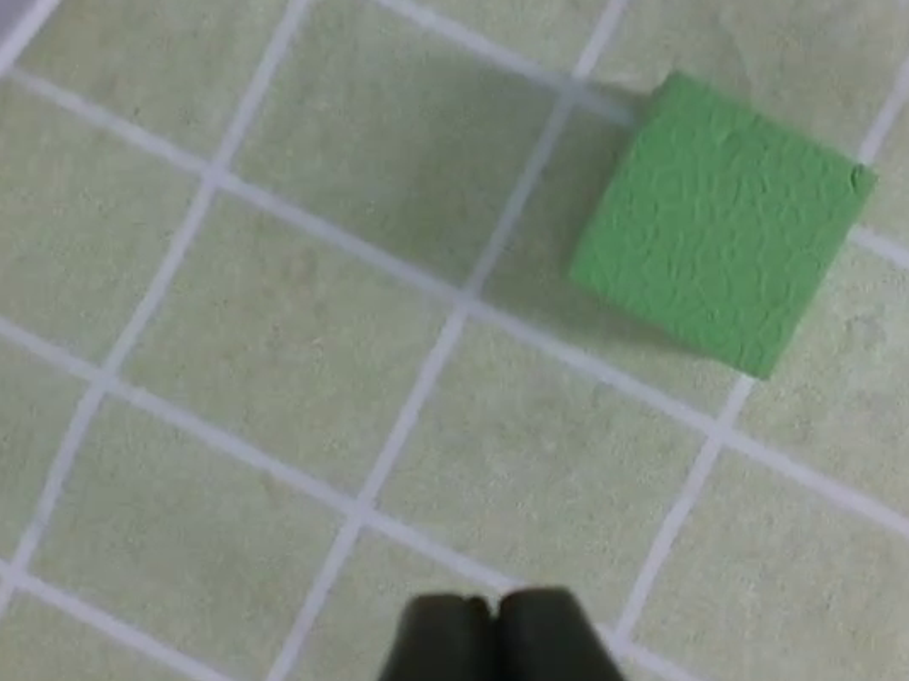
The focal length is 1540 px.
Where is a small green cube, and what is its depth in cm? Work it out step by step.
Position in the image: (736, 200)
Opposite edges: (665, 332), (773, 123)
Size in pixels = sqrt((773 - 665)**2 + (332 - 123)**2) = 235 px
Physical size ~ 3.5 cm
Distance from the camera = focal length * physical size / size in pixels = 1540 * 3.5 / 235 = 22.9 cm
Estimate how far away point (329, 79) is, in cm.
26.5
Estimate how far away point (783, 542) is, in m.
0.263
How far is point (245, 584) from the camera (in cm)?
26.6
